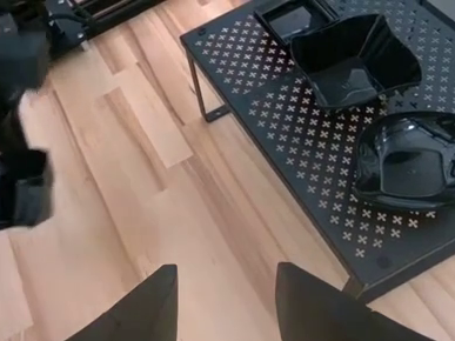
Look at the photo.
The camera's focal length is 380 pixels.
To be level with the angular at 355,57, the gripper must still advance 29.4 centimetres.
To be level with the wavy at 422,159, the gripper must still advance 20.0 centimetres.
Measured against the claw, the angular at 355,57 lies right.
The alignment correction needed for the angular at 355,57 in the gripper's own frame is 14.3 centimetres to the right and 6.9 centimetres up.
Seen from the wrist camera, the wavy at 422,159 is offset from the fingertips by 17.0 centimetres to the right.
